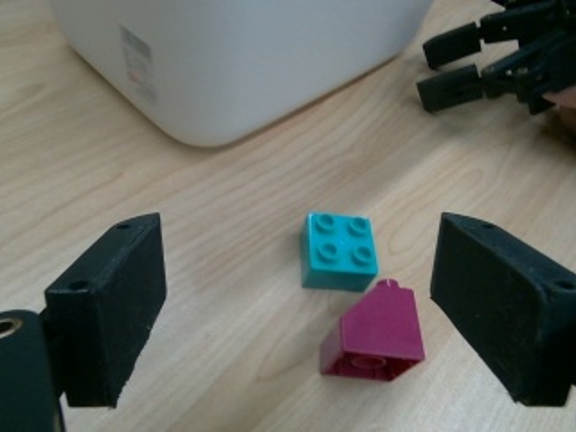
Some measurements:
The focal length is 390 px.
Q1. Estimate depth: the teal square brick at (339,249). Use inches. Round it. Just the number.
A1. 7

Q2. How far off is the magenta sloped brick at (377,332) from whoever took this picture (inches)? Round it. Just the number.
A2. 6

